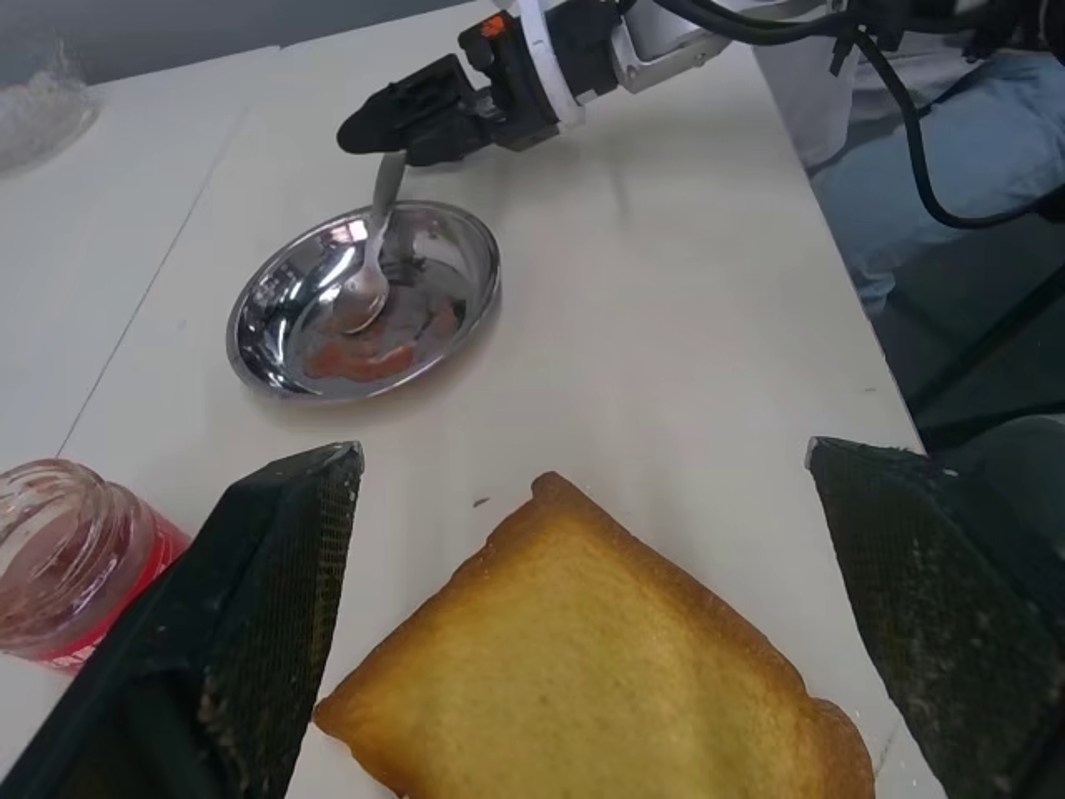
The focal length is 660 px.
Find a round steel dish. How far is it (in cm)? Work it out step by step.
Pixel: (290, 348)
Edge pixels: (233, 368), (494, 238)
Apparent span = sqrt((494 - 233)**2 + (368 - 238)**2) = 292 px
True span ~ 13.9 cm
Distance = focal length * true span / apparent span = 660 * 13.9 / 292 = 31.4 cm
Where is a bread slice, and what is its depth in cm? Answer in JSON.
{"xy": [574, 669], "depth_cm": 19.2}
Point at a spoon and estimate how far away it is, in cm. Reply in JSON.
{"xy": [363, 292], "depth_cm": 35.0}
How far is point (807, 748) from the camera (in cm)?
16.9
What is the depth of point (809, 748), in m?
0.169
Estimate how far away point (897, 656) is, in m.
0.077
